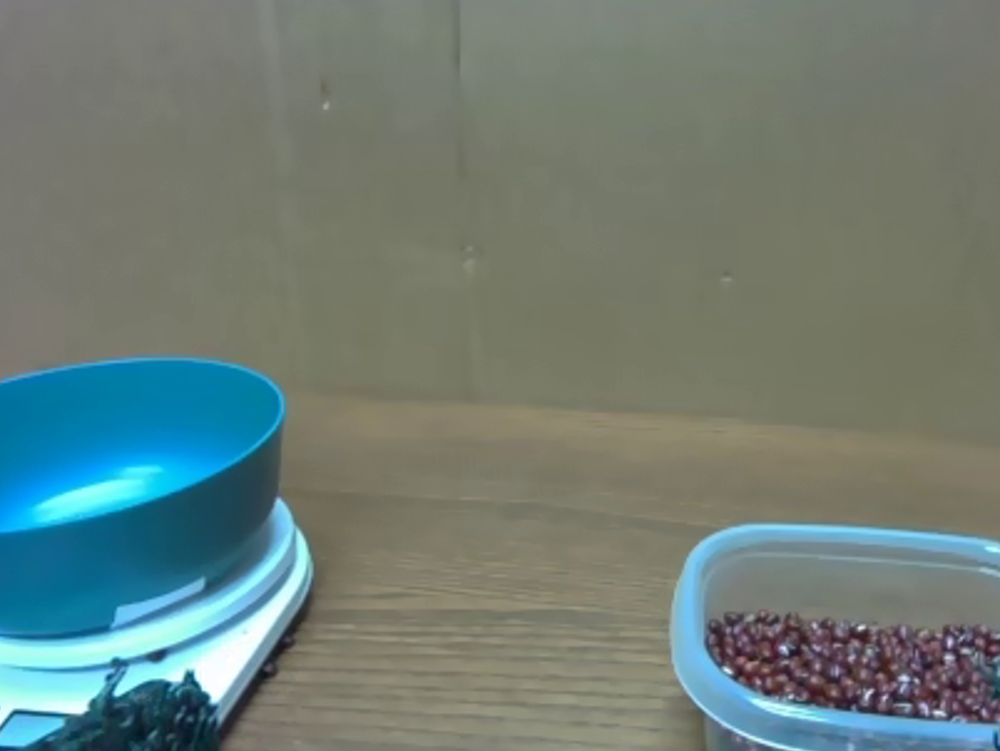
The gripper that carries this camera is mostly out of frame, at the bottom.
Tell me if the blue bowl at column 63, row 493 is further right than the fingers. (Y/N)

N

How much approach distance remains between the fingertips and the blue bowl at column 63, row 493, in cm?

27.8 centimetres

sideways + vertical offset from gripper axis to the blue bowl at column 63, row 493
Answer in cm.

27.7 centimetres left; 12.5 centimetres down

